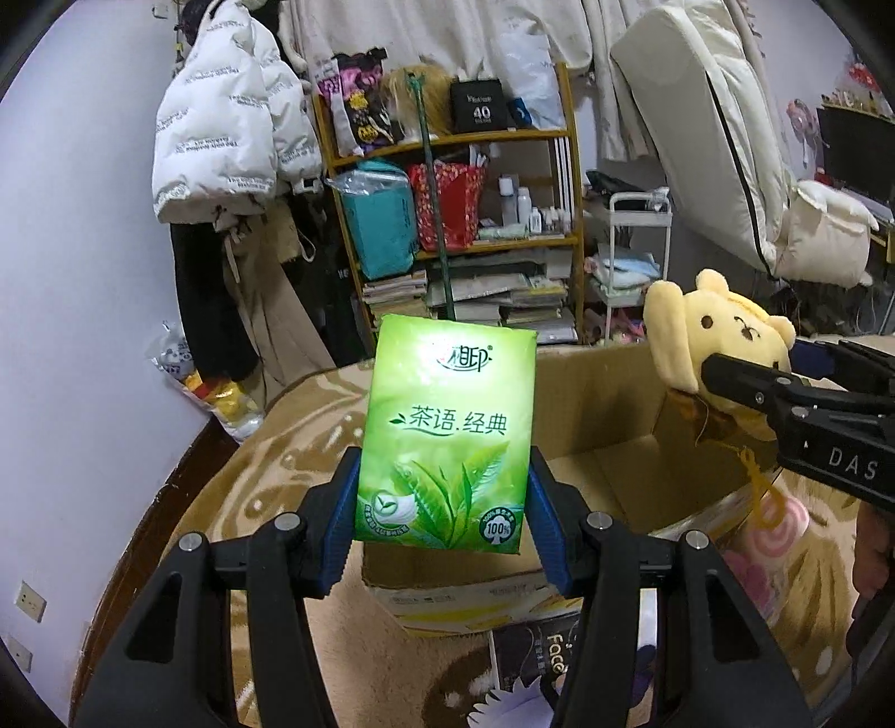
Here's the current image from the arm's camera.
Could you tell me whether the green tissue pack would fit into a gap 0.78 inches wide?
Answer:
no
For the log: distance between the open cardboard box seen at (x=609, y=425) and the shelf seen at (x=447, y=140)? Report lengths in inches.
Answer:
32.4 inches
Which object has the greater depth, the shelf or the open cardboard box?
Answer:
the shelf
